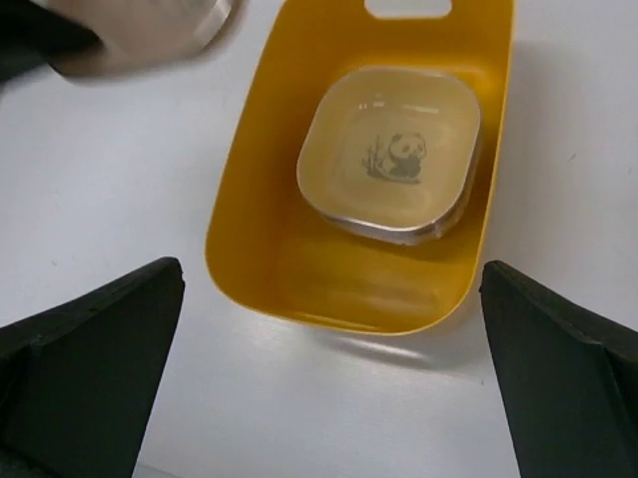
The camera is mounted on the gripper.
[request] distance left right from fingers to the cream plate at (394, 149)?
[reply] right by 0.044 metres
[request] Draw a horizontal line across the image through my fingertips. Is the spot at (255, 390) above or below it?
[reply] below
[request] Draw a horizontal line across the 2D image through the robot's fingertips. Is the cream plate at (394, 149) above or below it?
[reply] above
